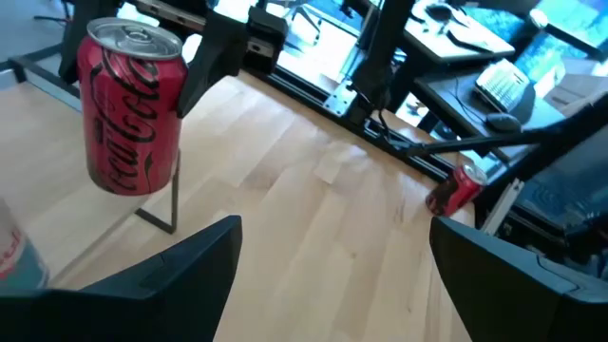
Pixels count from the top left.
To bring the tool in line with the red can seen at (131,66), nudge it left.
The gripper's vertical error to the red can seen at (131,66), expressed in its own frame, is 5.4 cm up.
